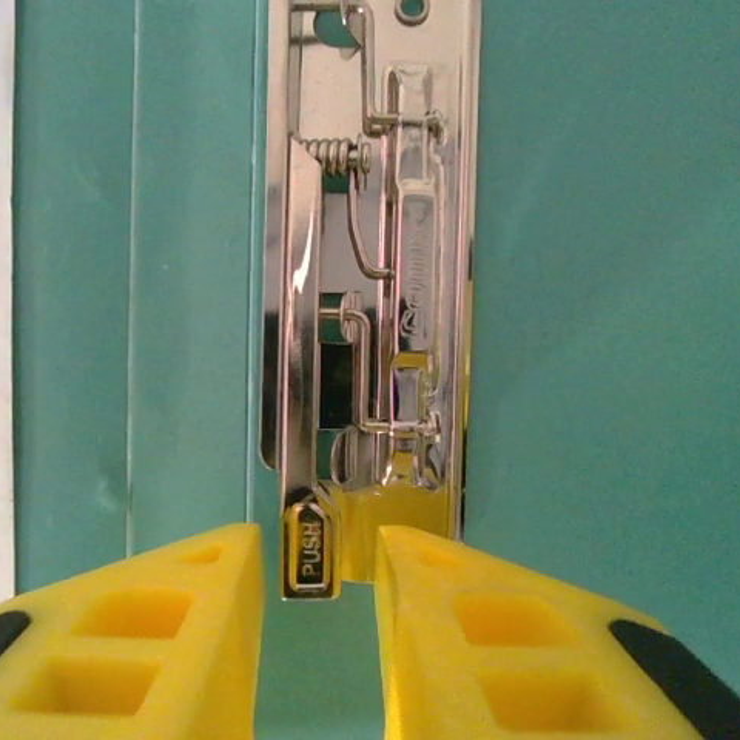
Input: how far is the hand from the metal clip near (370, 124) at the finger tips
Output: My estimate: 6.7 cm.
